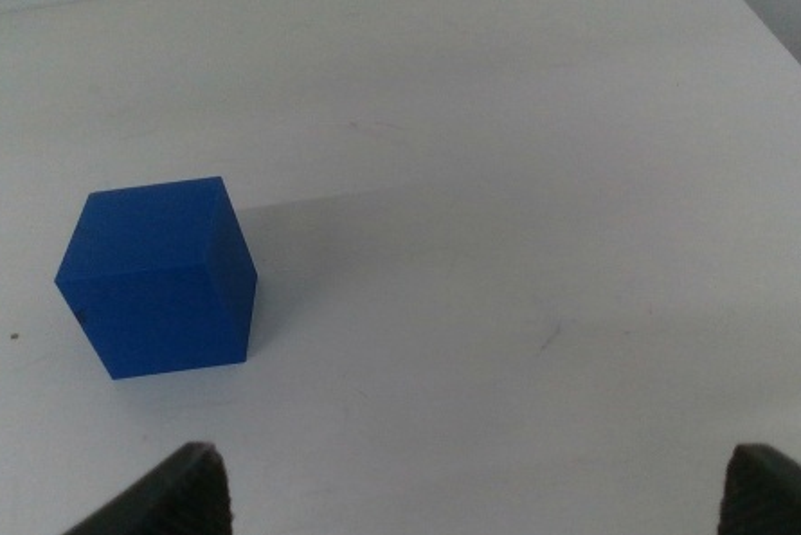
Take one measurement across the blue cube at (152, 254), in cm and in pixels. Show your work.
Actual span ~ 6.8 cm
Endpoints: (143, 187), (168, 370)
Span in the image = sqrt((168 - 143)**2 + (370 - 187)**2) = 185 px
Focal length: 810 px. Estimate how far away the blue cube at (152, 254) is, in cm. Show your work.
Distance from the camera = focal length * actual span / span in the image = 810 * 6.8 / 185 = 29.8 cm
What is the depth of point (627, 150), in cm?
38.6
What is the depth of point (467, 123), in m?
0.416
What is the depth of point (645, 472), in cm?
25.5
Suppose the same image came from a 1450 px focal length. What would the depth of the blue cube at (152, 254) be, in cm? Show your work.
Distance from the camera = focal length * actual span / span in the image = 1450 * 6.8 / 185 = 53.3 cm
